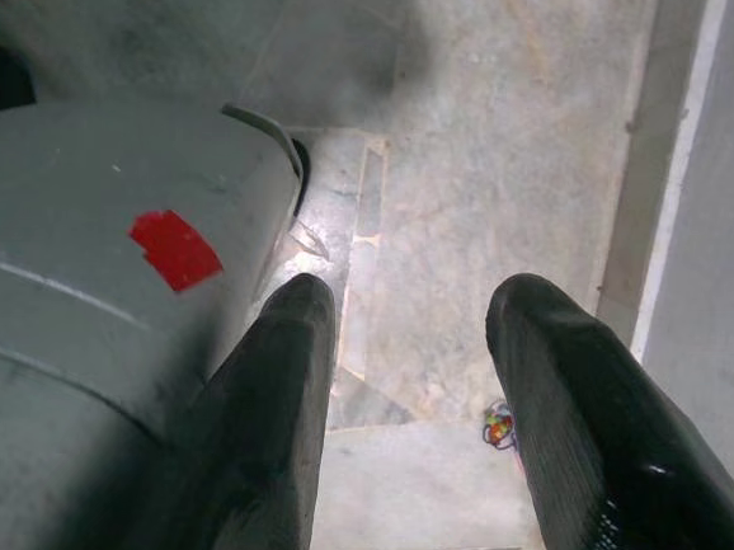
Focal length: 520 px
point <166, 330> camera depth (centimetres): 10.0
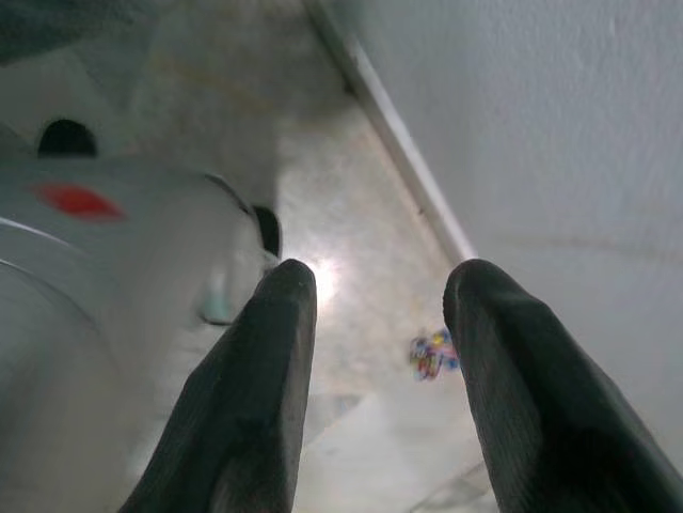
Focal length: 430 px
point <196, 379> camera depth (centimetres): 6.2
